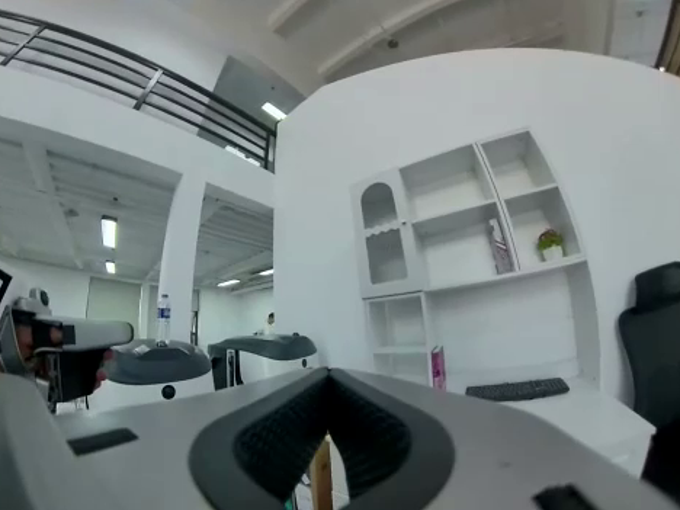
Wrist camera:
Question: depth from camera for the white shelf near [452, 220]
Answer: 38.4 inches

